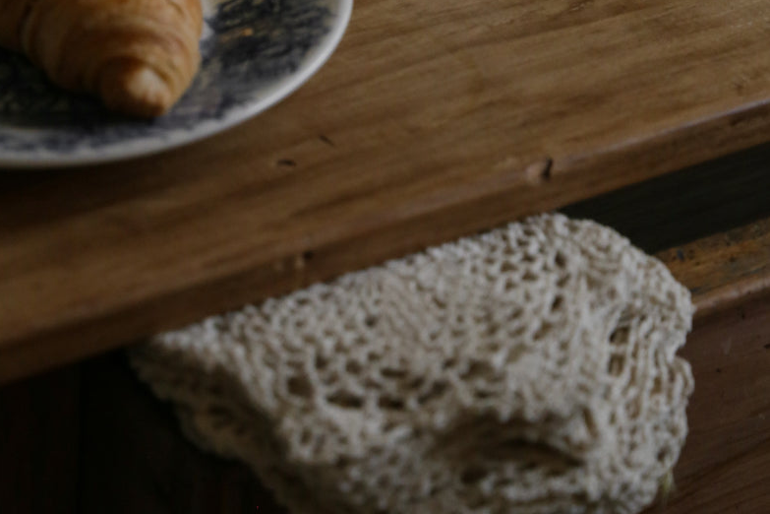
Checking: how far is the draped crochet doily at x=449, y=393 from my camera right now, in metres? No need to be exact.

Maybe 0.59 metres.

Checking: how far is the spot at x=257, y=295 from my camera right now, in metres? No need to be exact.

Maybe 0.60 metres.

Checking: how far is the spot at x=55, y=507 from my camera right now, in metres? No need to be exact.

Maybe 0.70 metres.

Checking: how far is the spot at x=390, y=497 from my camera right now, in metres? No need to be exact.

Maybe 0.59 metres.

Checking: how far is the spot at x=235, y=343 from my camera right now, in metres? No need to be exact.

Maybe 0.59 metres.

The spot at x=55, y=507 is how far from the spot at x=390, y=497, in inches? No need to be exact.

Just about 6 inches.

